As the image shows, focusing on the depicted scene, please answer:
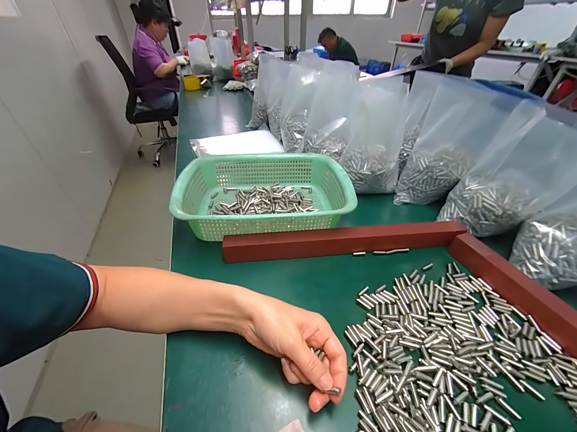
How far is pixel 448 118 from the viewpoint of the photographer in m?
0.435

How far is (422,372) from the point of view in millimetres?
261

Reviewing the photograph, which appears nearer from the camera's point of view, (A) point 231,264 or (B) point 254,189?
(A) point 231,264

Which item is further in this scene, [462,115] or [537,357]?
[462,115]

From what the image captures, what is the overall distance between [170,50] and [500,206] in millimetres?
2467

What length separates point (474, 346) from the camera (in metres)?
0.282

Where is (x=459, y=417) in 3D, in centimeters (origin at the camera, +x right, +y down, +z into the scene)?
(16.3, 19.2, 23.1)

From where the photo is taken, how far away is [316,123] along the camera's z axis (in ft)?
1.966

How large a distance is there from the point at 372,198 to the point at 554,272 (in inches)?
11.80

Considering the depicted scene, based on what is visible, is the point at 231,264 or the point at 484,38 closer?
the point at 231,264

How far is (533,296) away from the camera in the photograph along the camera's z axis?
312 millimetres

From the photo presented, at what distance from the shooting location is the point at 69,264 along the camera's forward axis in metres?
0.266

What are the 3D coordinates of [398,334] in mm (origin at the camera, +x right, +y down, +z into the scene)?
(130, 141, 288)

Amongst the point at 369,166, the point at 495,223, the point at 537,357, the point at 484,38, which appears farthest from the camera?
the point at 484,38

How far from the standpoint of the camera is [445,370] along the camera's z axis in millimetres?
262

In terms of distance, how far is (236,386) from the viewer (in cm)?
25.3

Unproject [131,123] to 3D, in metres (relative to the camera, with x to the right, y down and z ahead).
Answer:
(-1.316, -0.777, 2.044)

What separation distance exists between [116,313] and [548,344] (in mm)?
506

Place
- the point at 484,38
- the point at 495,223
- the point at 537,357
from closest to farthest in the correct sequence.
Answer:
1. the point at 537,357
2. the point at 495,223
3. the point at 484,38

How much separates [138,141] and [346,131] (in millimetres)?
2228

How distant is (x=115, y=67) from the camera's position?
5.785ft

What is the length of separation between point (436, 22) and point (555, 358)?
136.8cm

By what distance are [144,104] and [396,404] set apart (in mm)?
2507
